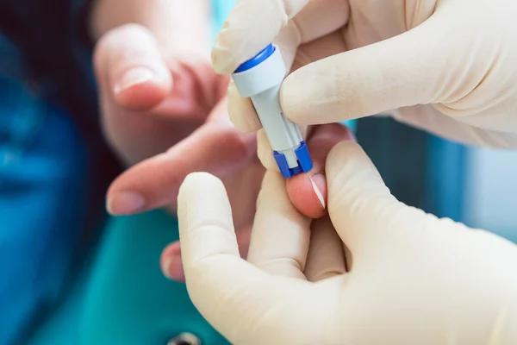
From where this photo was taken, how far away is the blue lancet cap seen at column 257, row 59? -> 279 millimeters
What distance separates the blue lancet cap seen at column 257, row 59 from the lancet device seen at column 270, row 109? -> 21 millimeters
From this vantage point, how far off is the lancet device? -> 290 millimeters
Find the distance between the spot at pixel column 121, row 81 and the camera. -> 387 millimeters
